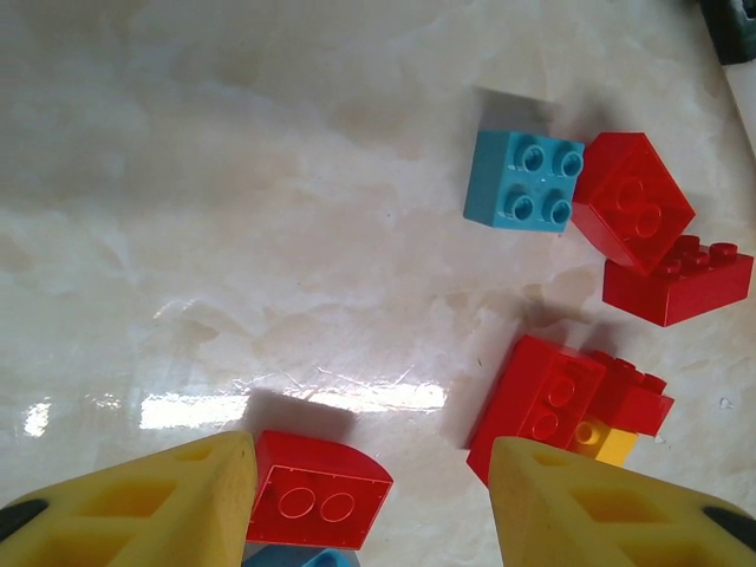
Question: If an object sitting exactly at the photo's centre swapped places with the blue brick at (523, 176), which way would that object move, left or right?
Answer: right

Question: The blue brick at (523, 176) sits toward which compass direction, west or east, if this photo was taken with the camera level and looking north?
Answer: east

